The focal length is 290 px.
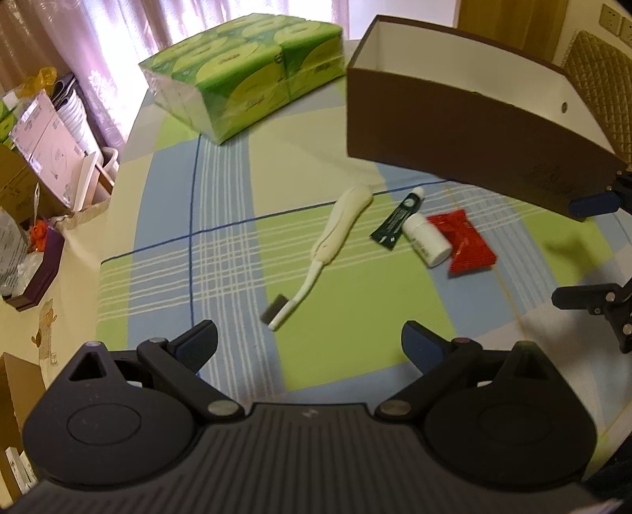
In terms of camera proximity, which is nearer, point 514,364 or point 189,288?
point 514,364

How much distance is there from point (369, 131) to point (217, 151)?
204mm

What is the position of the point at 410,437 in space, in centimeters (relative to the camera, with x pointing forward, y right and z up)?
(5.1, 2.1, -3.9)

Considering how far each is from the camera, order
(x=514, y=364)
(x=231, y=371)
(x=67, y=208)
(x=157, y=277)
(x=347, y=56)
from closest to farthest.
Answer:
(x=514, y=364) < (x=231, y=371) < (x=157, y=277) < (x=347, y=56) < (x=67, y=208)

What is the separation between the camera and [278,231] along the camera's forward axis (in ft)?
0.979

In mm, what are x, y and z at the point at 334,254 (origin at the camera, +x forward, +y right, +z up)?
(276, 21, -2)

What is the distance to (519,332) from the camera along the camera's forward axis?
0.724 ft

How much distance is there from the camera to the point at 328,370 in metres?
0.226

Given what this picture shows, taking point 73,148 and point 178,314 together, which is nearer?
point 178,314

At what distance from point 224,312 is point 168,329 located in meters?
0.061

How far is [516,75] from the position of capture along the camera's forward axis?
1.118ft

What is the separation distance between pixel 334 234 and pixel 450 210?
0.134 metres

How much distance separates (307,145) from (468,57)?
0.323 meters

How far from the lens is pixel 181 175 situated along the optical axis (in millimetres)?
353

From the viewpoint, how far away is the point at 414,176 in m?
0.324

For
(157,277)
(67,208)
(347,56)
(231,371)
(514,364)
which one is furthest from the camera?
(67,208)

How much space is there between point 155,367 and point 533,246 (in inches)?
13.98

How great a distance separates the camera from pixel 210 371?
0.231 meters

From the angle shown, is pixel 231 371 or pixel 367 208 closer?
pixel 231 371

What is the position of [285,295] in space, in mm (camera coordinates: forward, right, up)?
(263, -24, -38)

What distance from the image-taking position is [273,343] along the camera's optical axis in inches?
9.49

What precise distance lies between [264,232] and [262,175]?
0.083 metres

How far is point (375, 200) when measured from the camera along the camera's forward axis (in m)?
0.311
